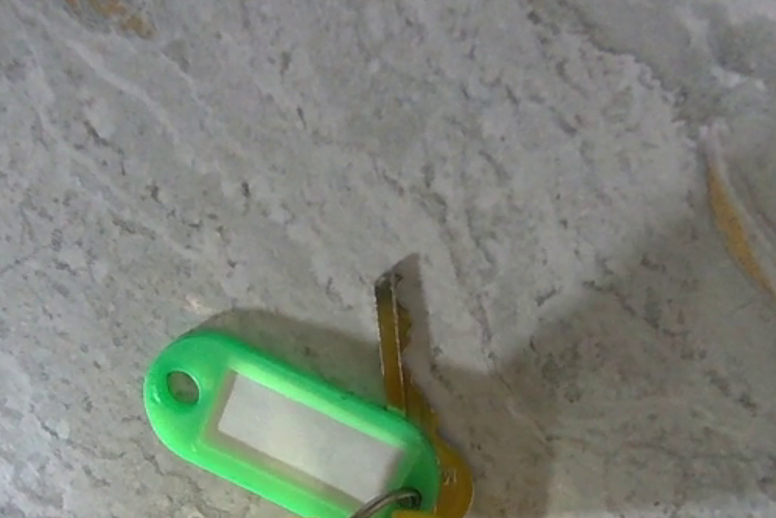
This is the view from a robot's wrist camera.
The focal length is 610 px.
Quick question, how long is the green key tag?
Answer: About 48 millimetres.
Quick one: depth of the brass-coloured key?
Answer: About 92 millimetres.
